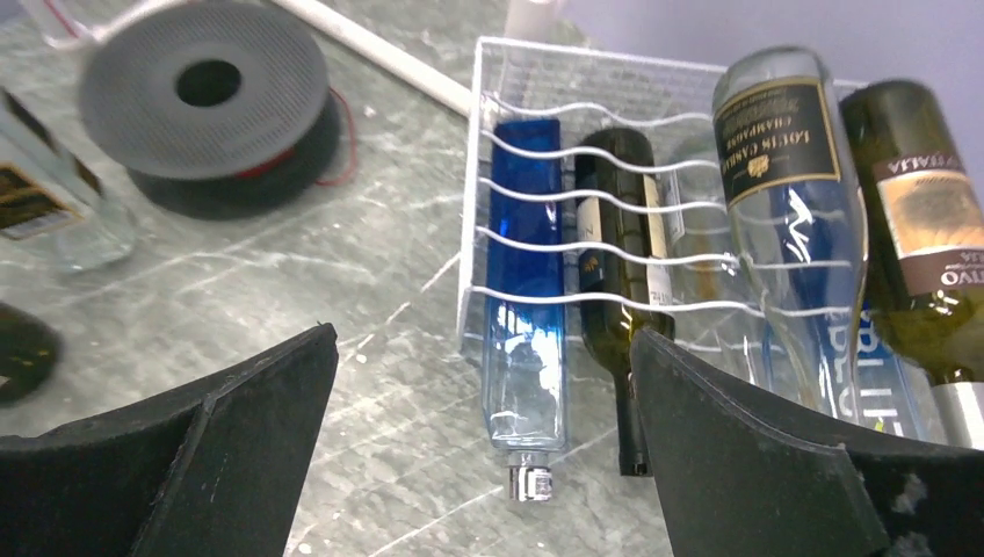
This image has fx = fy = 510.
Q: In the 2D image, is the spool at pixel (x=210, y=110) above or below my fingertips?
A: Above.
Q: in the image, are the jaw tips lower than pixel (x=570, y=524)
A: No.
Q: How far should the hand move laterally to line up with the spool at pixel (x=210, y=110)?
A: Left: 24 centimeters.
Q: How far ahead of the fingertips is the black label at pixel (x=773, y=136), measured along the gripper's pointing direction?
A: 21 centimeters.
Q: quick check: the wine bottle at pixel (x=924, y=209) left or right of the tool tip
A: Right.
